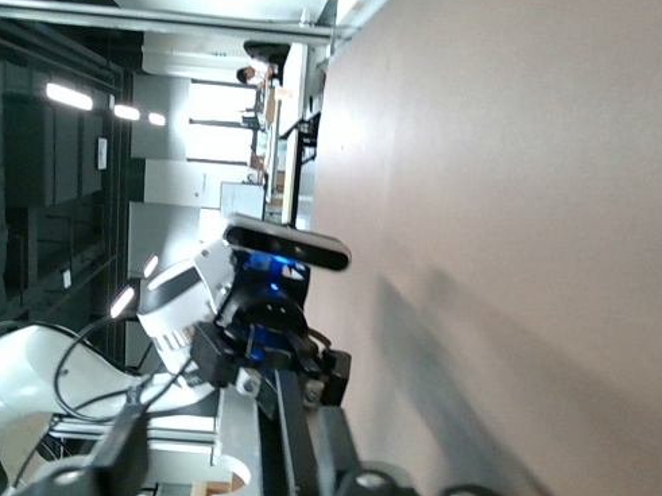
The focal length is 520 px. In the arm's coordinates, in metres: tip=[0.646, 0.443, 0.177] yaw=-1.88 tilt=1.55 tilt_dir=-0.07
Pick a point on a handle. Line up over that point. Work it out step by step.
Handle: at (294, 444)
Where the gripper would land: (234, 432)
Error right in the image ≈ -0.021 m (measured in the arm's xy plane; from this camera angle, the point appears right of the landing spot)
Error up in the image ≈ 0.019 m (measured in the arm's xy plane; from this camera angle, the point appears below the landing spot)
Image right, in the arm's axes = (cos(yaw), sin(yaw)) = (cos(-1.88), sin(-1.88)) = (-0.304, -0.953)
Image up, in the arm's axes = (-sin(yaw), cos(yaw)) = (0.953, -0.304)
Move = error right · image right + error up · image up = -0.021 · (-0.304, -0.953) + 0.019 · (0.953, -0.304) = (0.024, 0.014) m
New position = tip + move = (0.646, 0.443) + (0.024, 0.014) = (0.670, 0.457) m
Distance to move = √(0.024² + 0.014²) = 0.028 m
Lined up to begin with (within 0.02 m)? 0.028 ≥ 0.02, so no
